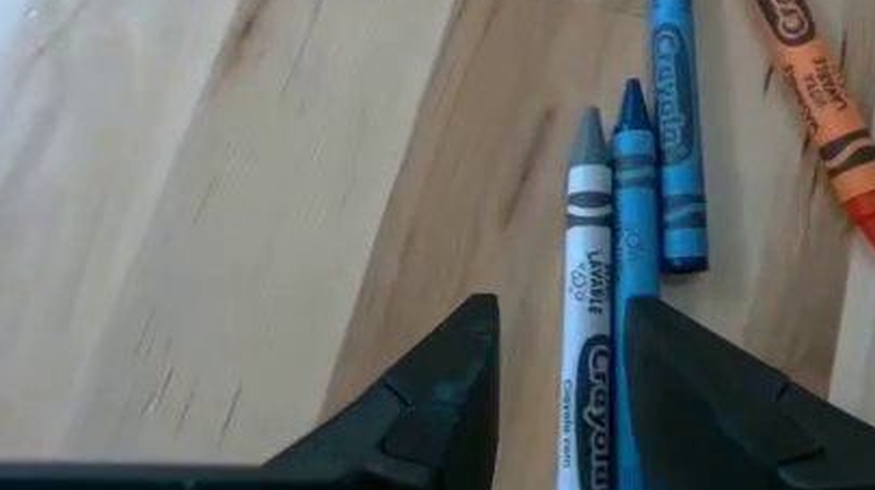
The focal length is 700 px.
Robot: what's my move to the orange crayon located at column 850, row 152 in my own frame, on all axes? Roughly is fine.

Right: 2 inches, up: 1 inch, forward: 1 inch

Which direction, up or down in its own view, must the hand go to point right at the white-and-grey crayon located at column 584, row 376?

Down

